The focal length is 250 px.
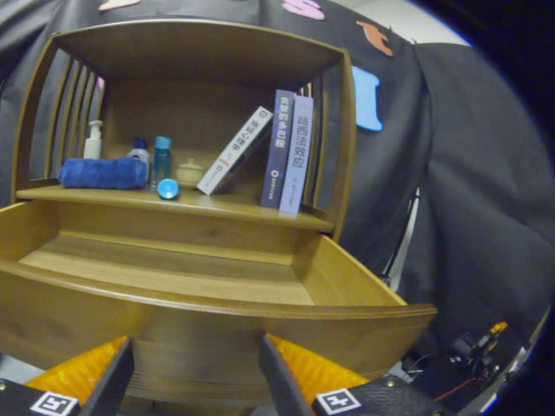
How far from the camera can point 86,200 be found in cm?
29.4

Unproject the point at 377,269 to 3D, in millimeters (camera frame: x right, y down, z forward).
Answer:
(443, 274, 1003)

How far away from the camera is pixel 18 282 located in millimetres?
87

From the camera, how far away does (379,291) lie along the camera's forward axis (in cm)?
24.2

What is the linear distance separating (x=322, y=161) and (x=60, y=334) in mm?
498

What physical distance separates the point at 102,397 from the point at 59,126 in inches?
23.08

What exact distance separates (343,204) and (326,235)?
0.064 metres

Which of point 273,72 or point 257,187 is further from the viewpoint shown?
point 257,187

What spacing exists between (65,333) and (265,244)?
40.0 centimetres

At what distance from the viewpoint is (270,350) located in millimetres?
114

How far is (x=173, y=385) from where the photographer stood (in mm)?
125

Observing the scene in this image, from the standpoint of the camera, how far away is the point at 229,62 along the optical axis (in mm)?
510

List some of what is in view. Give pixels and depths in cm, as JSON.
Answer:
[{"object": "pulled-out drawer", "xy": [161, 309], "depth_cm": 11.4}]

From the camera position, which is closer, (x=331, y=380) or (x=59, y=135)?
(x=331, y=380)

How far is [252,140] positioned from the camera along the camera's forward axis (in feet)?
1.687

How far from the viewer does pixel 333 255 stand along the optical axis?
1.177 feet

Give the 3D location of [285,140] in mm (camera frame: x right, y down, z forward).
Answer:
(21, -145, 467)

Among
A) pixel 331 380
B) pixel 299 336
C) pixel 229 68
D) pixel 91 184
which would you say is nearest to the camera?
pixel 331 380
